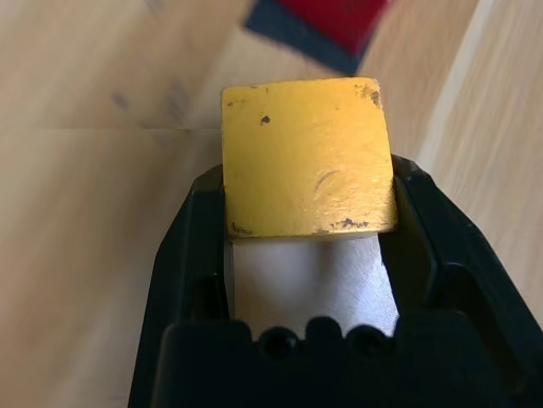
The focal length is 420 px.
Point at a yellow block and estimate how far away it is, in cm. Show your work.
Pixel: (307, 158)
Edge pixels: (222, 165), (390, 153)
Span in the image = sqrt((390 - 222)^2 + (165 - 153)^2) = 168 px
Actual span ≈ 4.1 cm
Distance = focal length * actual span / span in the image = 420 * 4.1 / 168 = 10.2 cm
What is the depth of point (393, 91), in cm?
16.5
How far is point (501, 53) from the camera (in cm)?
17.0
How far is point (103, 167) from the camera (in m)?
0.152
